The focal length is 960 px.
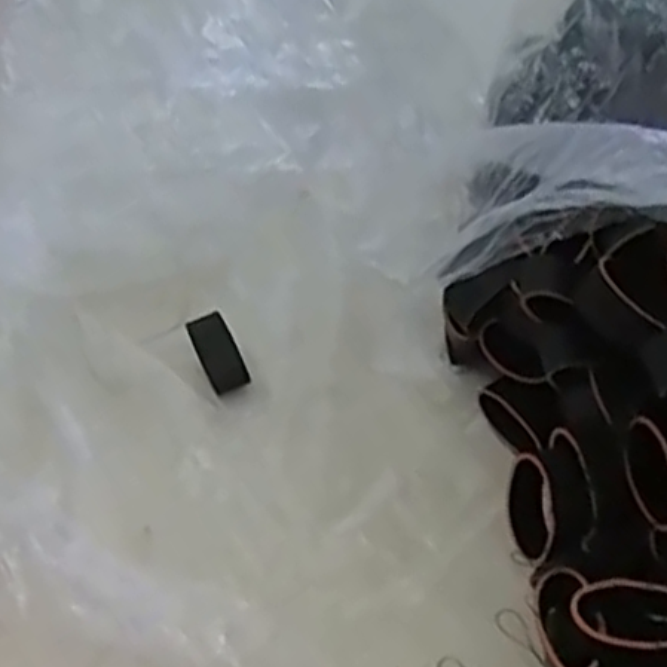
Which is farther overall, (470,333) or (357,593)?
(470,333)

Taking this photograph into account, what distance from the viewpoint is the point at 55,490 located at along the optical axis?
393mm

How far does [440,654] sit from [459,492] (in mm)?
72

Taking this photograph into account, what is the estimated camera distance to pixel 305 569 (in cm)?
37.9

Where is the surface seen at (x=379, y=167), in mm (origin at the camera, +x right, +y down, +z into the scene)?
(23, -85, 489)

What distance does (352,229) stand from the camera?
19.71 inches

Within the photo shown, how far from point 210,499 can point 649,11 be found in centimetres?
26.0

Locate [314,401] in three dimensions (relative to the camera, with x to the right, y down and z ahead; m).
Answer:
(-0.009, 0.031, 0.434)

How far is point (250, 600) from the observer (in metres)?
0.370

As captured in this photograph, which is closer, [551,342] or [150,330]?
[551,342]

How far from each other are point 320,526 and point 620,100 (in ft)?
0.678

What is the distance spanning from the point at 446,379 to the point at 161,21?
200 millimetres

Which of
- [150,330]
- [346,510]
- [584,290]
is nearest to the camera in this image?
[584,290]

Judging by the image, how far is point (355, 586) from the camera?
376mm

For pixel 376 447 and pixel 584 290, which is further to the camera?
pixel 376 447

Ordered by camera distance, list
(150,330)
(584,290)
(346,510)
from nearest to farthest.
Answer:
(584,290), (346,510), (150,330)

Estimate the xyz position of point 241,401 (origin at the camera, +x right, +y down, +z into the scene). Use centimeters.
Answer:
(-4.2, 3.1, 44.0)

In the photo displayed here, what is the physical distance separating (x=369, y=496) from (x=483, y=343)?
0.084 meters

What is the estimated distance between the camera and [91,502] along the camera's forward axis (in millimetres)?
391

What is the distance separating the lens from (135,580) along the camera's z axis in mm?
375

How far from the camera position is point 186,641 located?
36.3 centimetres

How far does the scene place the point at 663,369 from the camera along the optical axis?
0.313 m

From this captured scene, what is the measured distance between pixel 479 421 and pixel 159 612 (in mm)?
160
